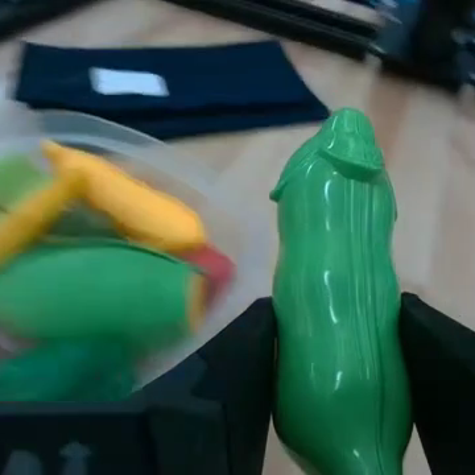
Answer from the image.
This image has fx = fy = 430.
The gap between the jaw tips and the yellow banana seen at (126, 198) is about 148 mm.
